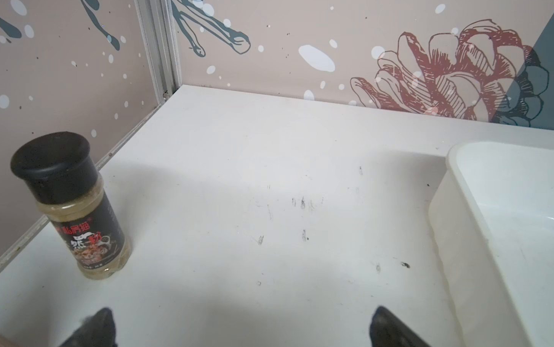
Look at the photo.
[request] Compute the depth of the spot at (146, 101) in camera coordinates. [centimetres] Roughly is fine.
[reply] 44 centimetres
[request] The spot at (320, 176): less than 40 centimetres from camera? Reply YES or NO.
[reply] YES
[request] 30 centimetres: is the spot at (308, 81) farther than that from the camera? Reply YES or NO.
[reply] YES
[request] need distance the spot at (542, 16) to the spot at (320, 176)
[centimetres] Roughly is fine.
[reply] 36 centimetres
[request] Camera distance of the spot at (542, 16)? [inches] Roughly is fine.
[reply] 15 inches
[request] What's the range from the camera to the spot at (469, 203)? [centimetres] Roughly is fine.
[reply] 20 centimetres
